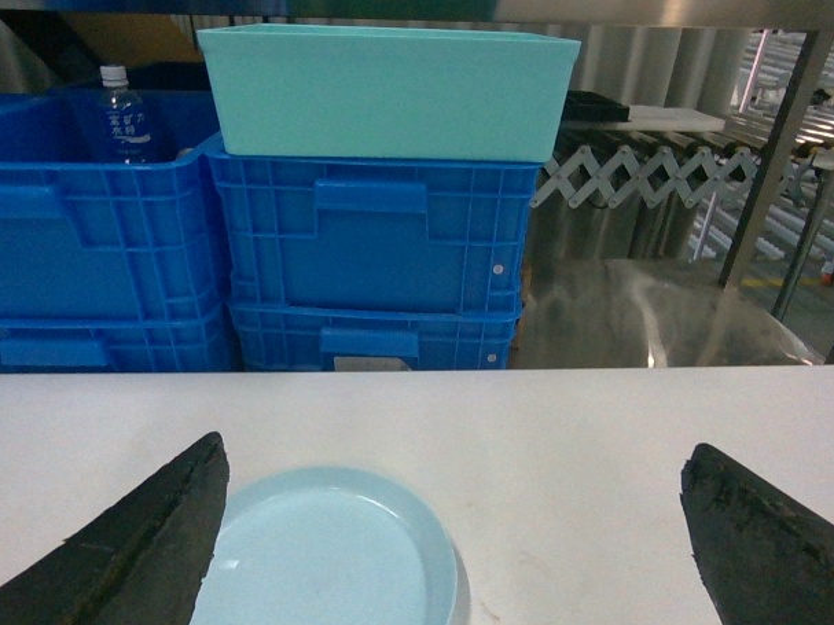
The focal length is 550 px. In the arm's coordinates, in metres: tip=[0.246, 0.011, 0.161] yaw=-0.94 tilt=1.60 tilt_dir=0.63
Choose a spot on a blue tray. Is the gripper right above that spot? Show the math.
Blue tray: at (329, 558)
Where the gripper would land: below the image
Error right in the image ≈ -0.059 m
Error up in the image ≈ 0.173 m
Image right, in the arm's axes = (cos(yaw), sin(yaw)) = (cos(-0.94), sin(-0.94)) = (0.590, -0.808)
Image up, in the arm's axes = (-sin(yaw), cos(yaw)) = (0.808, 0.590)
Move = error right * image right + error up * image up = -0.059 * (0.590, -0.808) + 0.173 * (0.808, 0.590) = (0.105, 0.150) m
New position = tip + move = (0.246, 0.011) + (0.105, 0.150) = (0.351, 0.161) m
Length of the move = sqrt(0.105^2 + 0.150^2) = 0.183 m
Lined up (within 0.02 m)? 0.183 >= 0.02, so no
